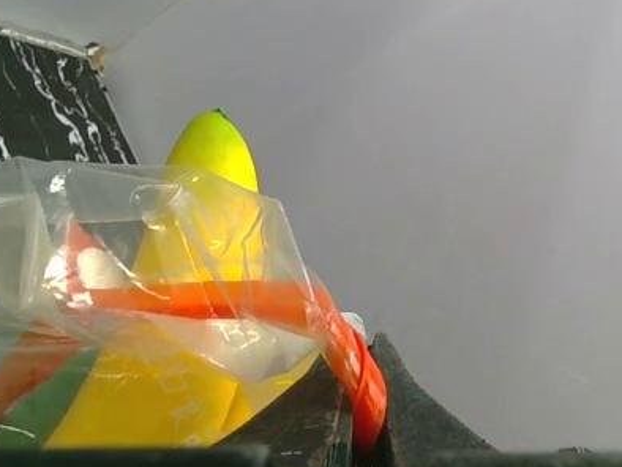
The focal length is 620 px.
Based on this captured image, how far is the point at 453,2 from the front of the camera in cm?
78.1

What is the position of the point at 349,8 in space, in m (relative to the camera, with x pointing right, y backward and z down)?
(0.053, -0.838, -0.300)

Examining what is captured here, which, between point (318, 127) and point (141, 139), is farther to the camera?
point (141, 139)

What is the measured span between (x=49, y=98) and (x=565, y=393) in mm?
738

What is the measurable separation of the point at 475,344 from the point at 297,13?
1.667ft

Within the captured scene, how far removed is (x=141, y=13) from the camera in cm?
93.4

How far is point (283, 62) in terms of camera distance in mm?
875

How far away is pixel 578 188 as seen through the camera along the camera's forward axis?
717 millimetres

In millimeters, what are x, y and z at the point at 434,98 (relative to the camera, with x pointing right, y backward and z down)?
(160, -791, -173)

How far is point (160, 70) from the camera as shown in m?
0.955

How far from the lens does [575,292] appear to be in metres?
0.720

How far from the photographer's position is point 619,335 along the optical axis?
69.9 centimetres

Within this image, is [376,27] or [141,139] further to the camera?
[141,139]

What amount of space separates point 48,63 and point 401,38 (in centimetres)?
46.0

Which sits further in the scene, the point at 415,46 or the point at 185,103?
the point at 185,103

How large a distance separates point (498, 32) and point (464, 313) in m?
0.353

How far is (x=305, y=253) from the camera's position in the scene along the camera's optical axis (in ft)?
2.832
